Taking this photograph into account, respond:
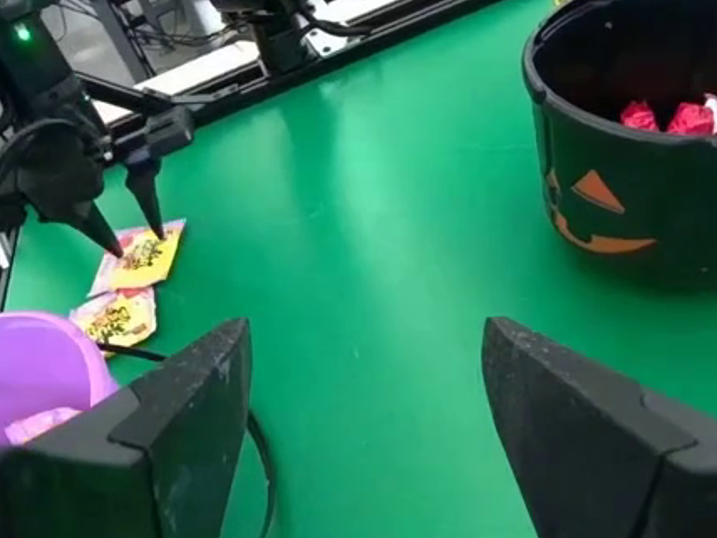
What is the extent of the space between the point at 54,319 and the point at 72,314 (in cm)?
20.5

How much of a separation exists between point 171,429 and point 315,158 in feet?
1.591

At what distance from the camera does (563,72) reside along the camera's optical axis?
35.7 cm

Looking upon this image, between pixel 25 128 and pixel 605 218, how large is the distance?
37.4 centimetres

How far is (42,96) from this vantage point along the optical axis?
36.9cm

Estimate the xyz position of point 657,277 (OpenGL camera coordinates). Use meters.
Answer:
(0.176, -0.005, -0.335)

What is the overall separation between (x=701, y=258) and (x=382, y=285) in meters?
0.196

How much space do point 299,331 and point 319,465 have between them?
0.101 metres

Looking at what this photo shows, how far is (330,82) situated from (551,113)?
37.9 centimetres

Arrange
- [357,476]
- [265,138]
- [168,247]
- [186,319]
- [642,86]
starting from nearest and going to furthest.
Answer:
[357,476], [642,86], [186,319], [168,247], [265,138]

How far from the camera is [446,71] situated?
1.884 feet

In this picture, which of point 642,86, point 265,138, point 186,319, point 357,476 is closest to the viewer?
point 357,476

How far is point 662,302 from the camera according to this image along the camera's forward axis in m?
0.350

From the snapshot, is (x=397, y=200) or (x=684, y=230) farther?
(x=397, y=200)

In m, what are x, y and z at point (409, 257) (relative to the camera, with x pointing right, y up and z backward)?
(0.038, 0.009, -0.420)

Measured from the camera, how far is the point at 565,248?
1.288ft

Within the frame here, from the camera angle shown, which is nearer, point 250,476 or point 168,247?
point 250,476

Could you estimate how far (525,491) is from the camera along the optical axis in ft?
0.306

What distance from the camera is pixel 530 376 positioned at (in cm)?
8.9

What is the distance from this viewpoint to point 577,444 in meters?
0.078

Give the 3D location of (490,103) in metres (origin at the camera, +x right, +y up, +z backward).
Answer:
(0.123, 0.157, -0.520)

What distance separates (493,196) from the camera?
0.441 m

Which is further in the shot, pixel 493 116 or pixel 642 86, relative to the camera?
pixel 493 116
